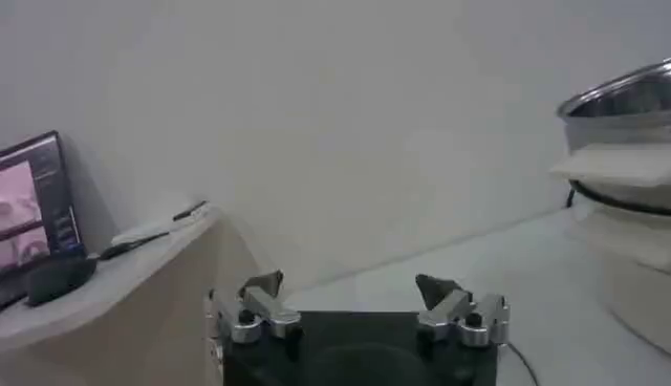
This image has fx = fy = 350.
Point x=387, y=307 — depth, in mm? No need to be exact. Write numbers in words.
five hundred twenty-seven millimetres

Tell me how far into the scene point x=216, y=113 sits, measured from the camera. Give it in mm. No need to be exact. Write numbers in words.
six hundred twenty-five millimetres

For this image, determine the depth of point x=139, y=368. Give it in mm. No need to be exact. Write numbers in words.
seven hundred seventy-three millimetres

Depth to point x=31, y=253, please. Give it in mm. No need to be exact. Write numbers in words.
six hundred thirty-seven millimetres

Tell me which of point x=95, y=279 and point x=123, y=183 sits nearer to the lens.
point x=95, y=279

For this image, determine the depth of point x=85, y=317. Give it in mm. No need to be exact. Write numbers in words.
three hundred thirty-nine millimetres

